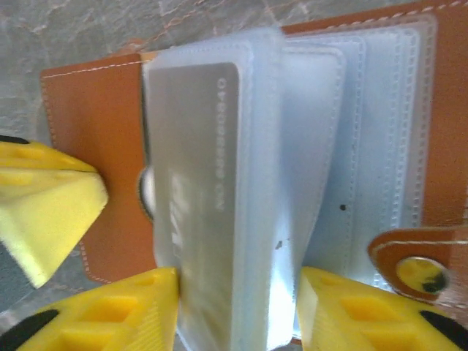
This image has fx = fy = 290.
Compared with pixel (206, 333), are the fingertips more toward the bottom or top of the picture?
top
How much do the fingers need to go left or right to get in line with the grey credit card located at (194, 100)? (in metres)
left 0.012m
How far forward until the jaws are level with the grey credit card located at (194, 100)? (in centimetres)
0.8cm
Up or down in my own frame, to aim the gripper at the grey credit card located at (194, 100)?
up
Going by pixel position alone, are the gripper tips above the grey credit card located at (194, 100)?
no
